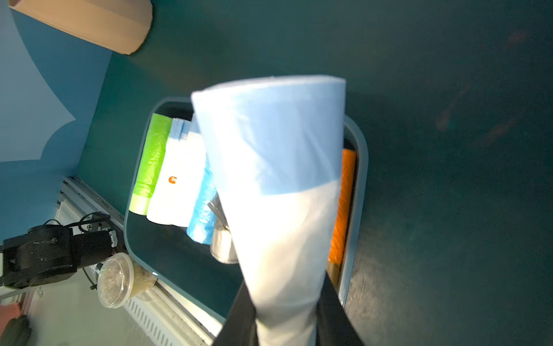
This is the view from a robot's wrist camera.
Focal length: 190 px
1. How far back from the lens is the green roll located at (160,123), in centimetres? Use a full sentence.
Relative to the camera, the green roll located at (160,123) sits at a depth of 29.6 cm.
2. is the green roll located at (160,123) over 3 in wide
no
